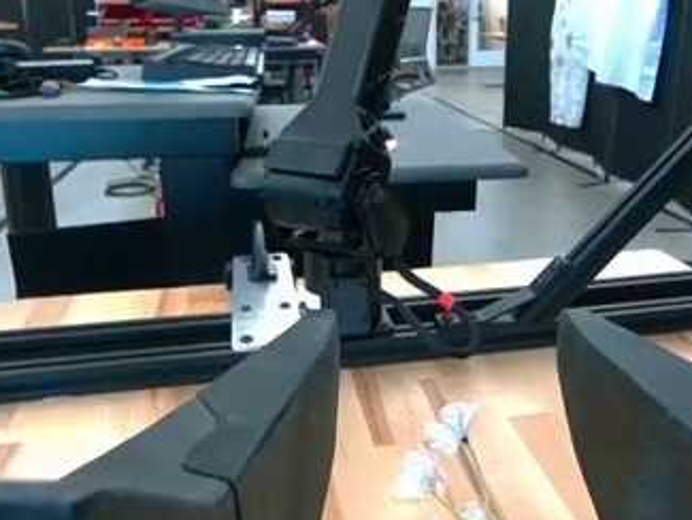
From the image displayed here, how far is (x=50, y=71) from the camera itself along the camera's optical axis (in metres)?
0.931

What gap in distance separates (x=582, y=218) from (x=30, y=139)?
290.3 cm

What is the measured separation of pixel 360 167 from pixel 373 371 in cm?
14.5

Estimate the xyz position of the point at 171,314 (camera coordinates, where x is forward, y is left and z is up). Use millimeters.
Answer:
(566, 139, -43)

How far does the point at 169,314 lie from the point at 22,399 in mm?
130

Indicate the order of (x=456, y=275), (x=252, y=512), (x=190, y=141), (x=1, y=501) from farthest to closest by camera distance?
(x=190, y=141) > (x=456, y=275) > (x=252, y=512) > (x=1, y=501)

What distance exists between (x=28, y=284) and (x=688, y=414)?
1260 millimetres

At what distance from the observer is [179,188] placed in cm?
80.9

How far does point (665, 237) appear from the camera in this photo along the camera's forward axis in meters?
3.024

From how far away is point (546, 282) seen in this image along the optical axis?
0.506 m

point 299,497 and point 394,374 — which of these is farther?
point 394,374

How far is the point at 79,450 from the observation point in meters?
0.414

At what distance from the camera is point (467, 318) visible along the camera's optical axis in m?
0.499

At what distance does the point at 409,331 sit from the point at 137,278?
2.497 feet

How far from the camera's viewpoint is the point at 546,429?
0.419 meters

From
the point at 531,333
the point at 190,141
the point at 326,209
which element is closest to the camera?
the point at 326,209

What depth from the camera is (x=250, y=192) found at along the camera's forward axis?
813 mm

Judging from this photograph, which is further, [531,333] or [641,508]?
[531,333]

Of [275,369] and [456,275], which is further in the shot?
[456,275]

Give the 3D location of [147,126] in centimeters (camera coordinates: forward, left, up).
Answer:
(76.7, 21.7, 14.8)

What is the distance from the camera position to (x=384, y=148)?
47.1 cm

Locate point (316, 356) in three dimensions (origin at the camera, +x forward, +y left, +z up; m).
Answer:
(0.087, 0.004, -0.012)

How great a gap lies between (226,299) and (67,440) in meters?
0.196
